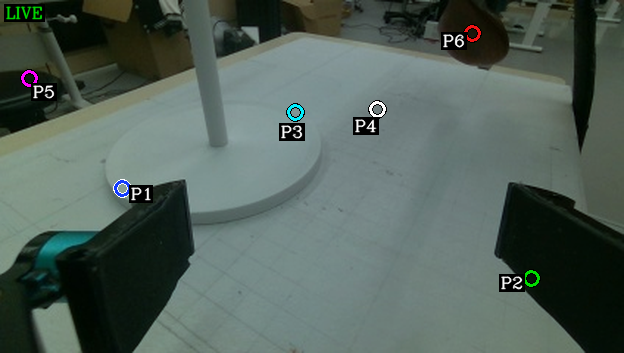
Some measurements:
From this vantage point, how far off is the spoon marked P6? 33.7cm.
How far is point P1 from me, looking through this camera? 26.6cm.
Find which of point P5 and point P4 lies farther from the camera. Point P5.
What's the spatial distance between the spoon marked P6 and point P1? 37.5cm.
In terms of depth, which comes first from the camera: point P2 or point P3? Point P2.
